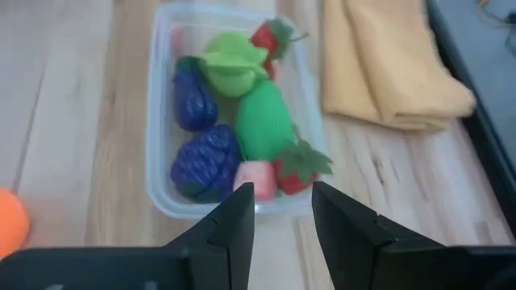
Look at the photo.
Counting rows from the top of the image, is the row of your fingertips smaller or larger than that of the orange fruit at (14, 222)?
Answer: smaller
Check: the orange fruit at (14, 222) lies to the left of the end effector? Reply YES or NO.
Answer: YES
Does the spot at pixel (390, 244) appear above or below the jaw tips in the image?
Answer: below
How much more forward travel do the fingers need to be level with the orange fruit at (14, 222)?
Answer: 2.9 cm
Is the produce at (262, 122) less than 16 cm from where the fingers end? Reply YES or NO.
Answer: YES
